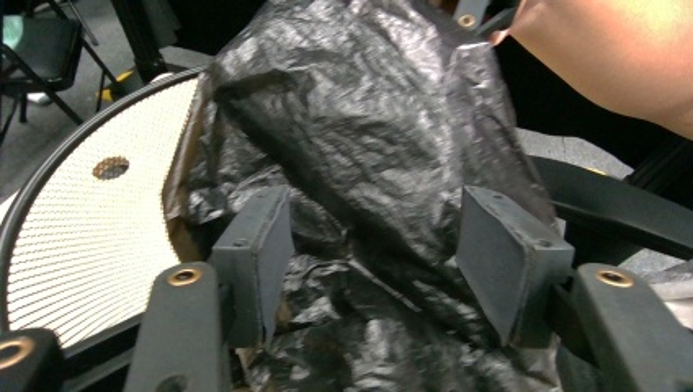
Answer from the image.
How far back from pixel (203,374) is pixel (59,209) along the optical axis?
42.2 centimeters
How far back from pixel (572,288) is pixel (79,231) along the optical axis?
38.2 centimeters
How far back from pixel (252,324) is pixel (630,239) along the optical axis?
36.2 centimeters
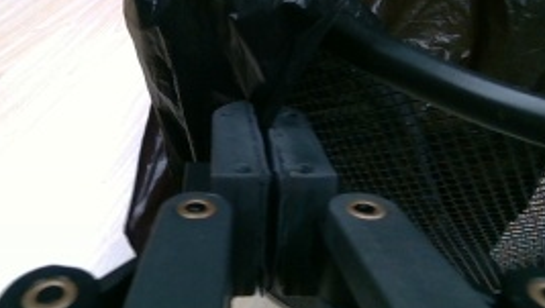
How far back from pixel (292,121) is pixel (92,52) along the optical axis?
32.3 centimeters
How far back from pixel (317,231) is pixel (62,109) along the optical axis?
30.3 centimeters
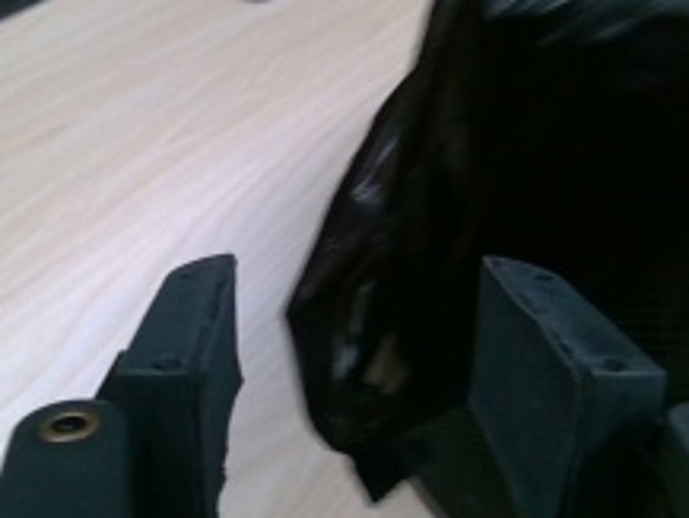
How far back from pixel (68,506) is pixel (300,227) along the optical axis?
35.1 centimeters
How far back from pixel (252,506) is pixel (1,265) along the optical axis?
5.4 centimeters
